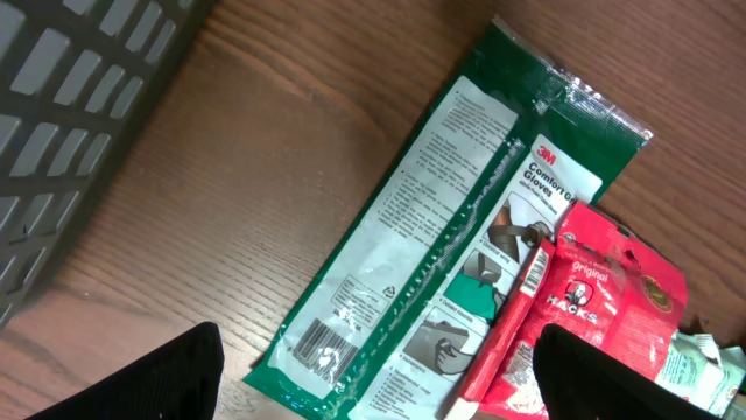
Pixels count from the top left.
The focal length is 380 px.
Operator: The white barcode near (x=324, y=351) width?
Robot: 3.7 cm
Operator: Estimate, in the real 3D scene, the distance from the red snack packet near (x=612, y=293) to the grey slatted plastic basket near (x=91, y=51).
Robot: 31.6 cm
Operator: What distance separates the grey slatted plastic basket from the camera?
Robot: 16.0 cm
